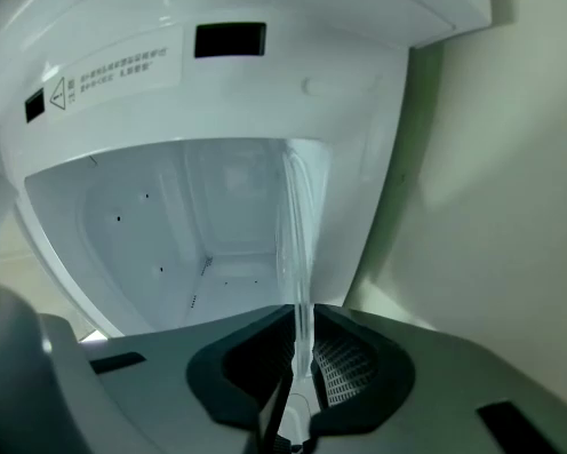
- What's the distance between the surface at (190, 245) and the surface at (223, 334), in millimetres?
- Around 286 millimetres, point to point.
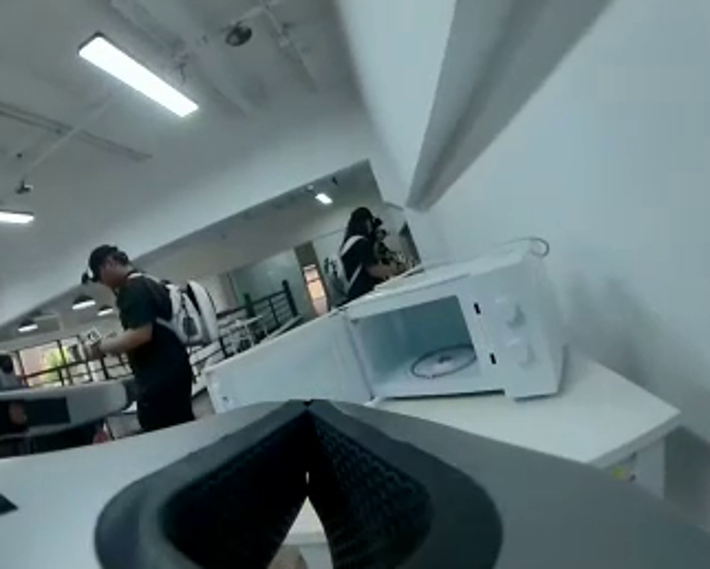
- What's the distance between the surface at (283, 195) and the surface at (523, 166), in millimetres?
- Around 3301 millimetres, point to point.
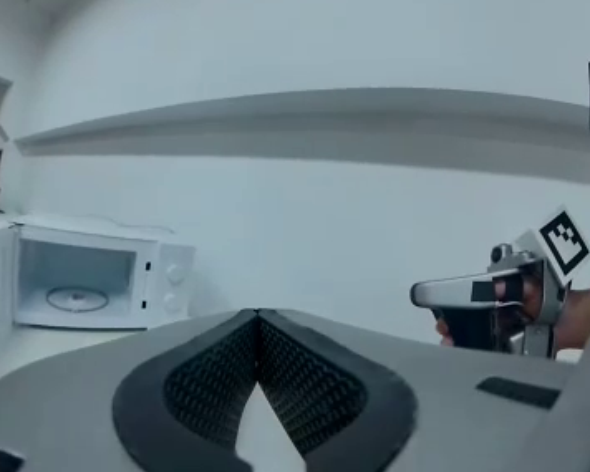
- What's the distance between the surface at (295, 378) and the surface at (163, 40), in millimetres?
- Around 1294 millimetres, point to point.
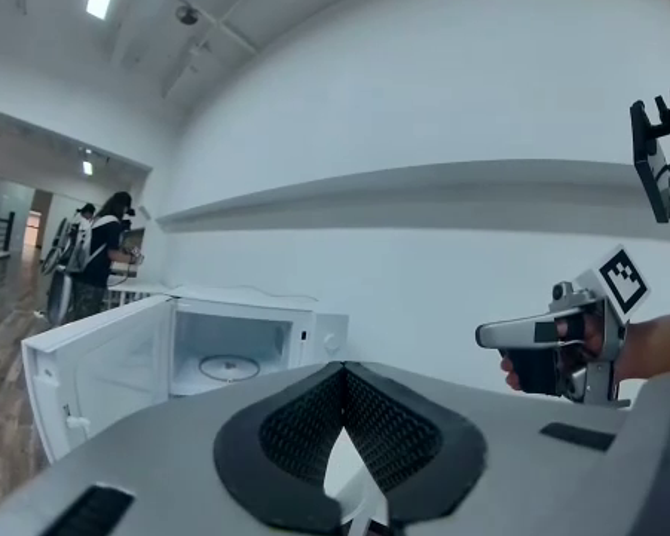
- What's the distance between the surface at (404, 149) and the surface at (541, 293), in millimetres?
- Around 616 millimetres, point to point.
